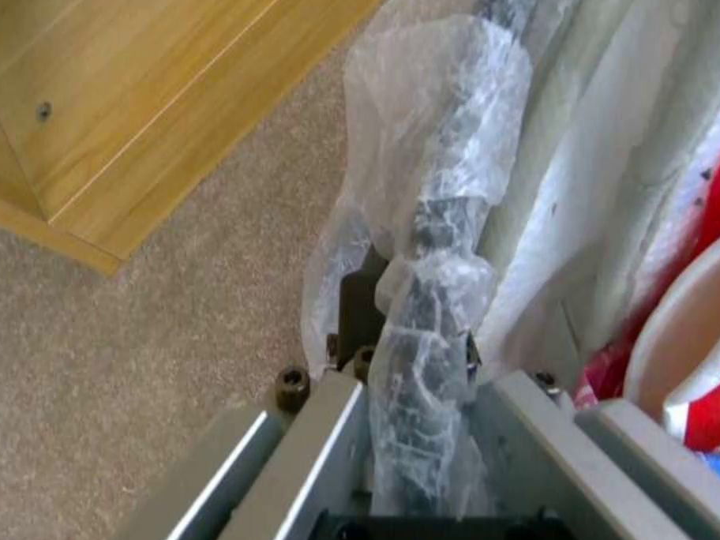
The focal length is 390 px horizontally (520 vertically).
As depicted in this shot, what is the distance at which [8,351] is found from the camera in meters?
0.370

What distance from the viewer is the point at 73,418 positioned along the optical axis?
355mm

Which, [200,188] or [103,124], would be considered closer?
[103,124]

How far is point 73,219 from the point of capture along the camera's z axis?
0.308 m

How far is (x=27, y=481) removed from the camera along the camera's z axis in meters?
0.347

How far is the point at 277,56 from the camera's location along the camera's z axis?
1.192 ft

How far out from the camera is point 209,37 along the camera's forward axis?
0.311 meters

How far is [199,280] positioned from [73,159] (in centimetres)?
12.5

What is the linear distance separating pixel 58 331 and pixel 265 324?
20.9 cm

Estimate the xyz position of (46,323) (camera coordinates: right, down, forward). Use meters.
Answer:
(-0.311, 0.040, 0.373)

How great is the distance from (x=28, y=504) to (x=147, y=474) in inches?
4.45

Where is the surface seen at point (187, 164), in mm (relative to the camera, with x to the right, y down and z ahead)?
(-165, -76, 364)

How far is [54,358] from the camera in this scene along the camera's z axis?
0.367m

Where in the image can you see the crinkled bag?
(444,138)

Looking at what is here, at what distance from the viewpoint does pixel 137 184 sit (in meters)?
0.336

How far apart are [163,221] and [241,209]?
0.081 m

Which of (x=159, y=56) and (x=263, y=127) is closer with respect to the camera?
(x=159, y=56)
